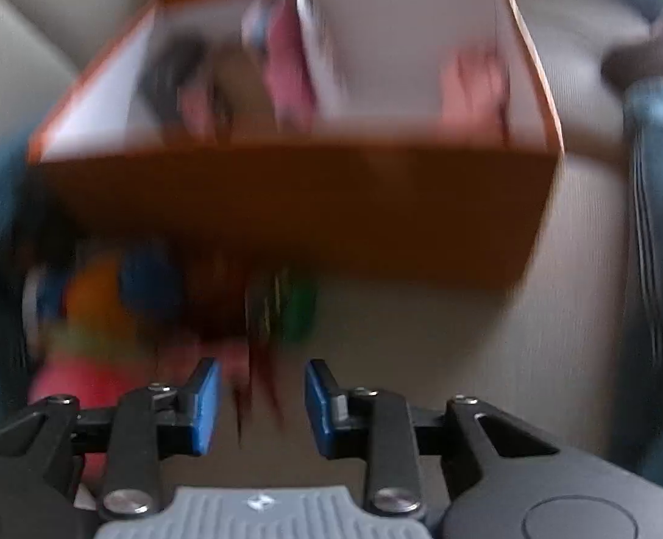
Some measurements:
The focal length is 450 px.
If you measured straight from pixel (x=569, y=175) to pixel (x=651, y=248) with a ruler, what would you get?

12.0 centimeters

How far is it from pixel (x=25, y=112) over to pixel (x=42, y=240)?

21.6 centimeters

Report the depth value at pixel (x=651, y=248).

21.4 centimeters

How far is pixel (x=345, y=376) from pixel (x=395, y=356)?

3.1 centimeters

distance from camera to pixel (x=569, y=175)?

31.8 centimeters

